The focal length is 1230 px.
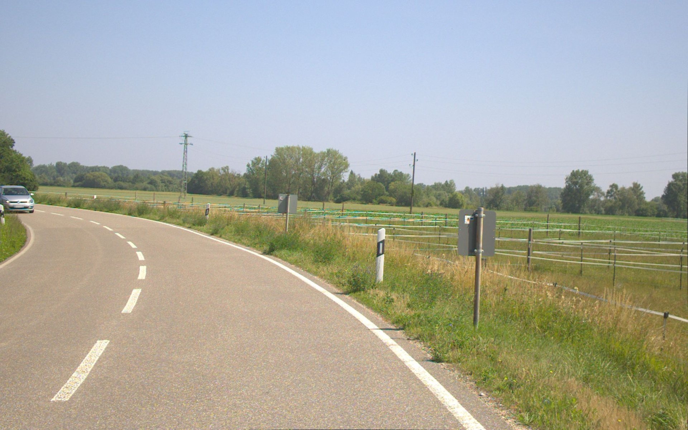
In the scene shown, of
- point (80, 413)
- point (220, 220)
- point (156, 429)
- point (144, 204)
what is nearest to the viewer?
point (156, 429)

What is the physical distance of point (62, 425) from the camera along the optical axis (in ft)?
26.5

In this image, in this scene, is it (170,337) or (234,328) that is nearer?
(170,337)

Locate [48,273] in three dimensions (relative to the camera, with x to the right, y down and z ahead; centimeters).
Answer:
(-547, 118, 2296)

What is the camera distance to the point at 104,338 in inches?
503

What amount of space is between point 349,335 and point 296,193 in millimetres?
18996

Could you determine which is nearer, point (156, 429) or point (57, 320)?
point (156, 429)

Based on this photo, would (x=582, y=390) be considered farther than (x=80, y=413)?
Yes

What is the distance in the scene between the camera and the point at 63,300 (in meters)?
17.3

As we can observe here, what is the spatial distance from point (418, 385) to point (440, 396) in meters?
0.58

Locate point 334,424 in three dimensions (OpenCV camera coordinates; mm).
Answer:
(-49, 1406, 8130)

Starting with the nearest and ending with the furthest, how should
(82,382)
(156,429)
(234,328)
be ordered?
(156,429) < (82,382) < (234,328)

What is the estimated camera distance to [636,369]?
11550mm

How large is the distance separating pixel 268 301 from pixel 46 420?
868 centimetres

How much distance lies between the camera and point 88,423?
8.17m

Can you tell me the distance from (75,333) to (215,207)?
34.5m

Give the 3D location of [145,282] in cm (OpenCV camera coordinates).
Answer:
(-329, 119, 2063)

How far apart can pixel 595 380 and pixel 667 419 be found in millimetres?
1724

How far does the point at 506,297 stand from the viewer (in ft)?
58.9

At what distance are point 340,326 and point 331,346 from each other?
175 cm

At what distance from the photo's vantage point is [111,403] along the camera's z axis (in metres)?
9.00

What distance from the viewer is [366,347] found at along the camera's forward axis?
475 inches

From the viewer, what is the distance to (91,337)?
12.9 m
